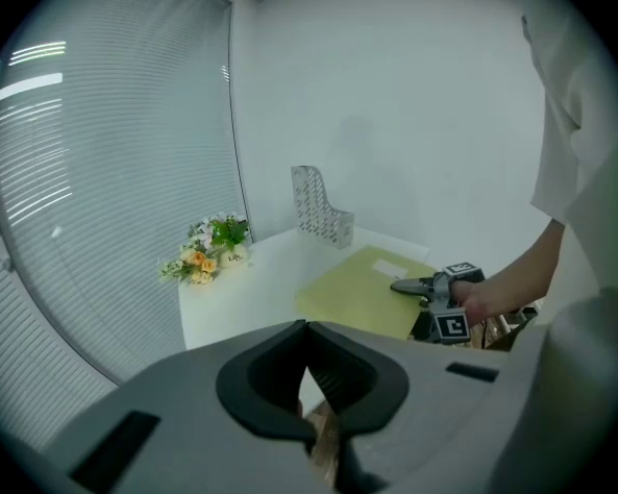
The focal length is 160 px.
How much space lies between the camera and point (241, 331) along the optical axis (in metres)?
0.301

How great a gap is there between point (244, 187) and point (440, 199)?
1186 mm

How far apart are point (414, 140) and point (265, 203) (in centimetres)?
99.6

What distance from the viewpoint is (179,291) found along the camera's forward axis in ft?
1.370

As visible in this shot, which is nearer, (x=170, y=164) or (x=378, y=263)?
(x=378, y=263)

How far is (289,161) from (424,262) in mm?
973

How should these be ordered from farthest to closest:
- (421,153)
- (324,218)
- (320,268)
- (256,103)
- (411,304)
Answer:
(256,103)
(421,153)
(324,218)
(320,268)
(411,304)

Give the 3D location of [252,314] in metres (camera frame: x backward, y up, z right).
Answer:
(-0.345, -0.160, -0.134)

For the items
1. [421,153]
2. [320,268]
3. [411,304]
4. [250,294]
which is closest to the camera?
[411,304]

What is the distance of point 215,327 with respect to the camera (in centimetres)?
30.8

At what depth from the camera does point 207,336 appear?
28.5cm

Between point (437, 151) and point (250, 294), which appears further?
point (437, 151)

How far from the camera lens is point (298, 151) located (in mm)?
936

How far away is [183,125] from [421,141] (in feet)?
3.974

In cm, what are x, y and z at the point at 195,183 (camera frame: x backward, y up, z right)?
(-64.7, 31.3, -56.0)

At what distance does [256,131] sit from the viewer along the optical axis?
934mm

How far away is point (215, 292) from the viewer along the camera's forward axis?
1.359ft

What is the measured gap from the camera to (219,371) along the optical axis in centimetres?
4.8

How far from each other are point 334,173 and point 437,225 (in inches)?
28.50

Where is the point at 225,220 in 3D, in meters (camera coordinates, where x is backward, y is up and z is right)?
(-0.474, 0.087, -0.272)

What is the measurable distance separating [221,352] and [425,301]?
14.28 inches

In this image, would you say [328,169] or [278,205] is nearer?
[328,169]

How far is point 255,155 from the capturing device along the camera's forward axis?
91.3 centimetres
